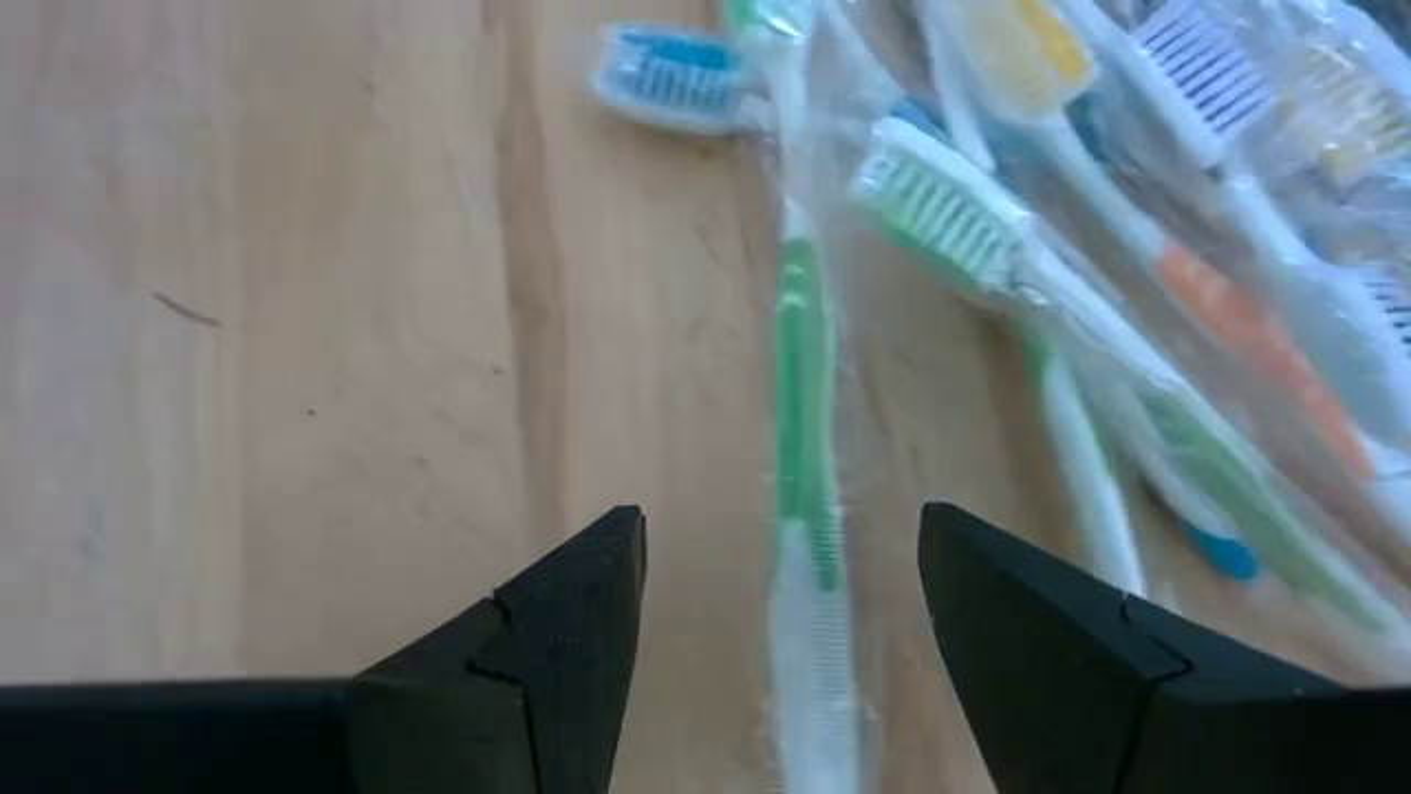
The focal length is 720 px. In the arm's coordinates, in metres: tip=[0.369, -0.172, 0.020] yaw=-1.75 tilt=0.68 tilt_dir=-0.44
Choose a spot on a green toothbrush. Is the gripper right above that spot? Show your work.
Green toothbrush: pixel (799, 442)
Spot straight below the gripper: (742, 545)
Gap right in the image ~ 0.009 m
Gap up in the image ~ 0.018 m
Image right, in the arm's axes = (cos(yaw), sin(yaw)) = (cos(-1.75), sin(-1.75)) = (-0.178, -0.984)
Image up, in the arm's axes = (-sin(yaw), cos(yaw)) = (0.984, -0.178)
Move = gap right * image right + gap up * image up = 0.009 * (-0.178, -0.984) + 0.018 * (0.984, -0.178) = (0.016, -0.012) m
Target = tip + move = (0.369, -0.172) + (0.016, -0.012) = (0.385, -0.184) m
Length of the move = sqrt(0.016**2 + (-0.012)**2) = 0.02000 m
Lined up (within 0.02 m)? 0.02000 >= 0.02, so no
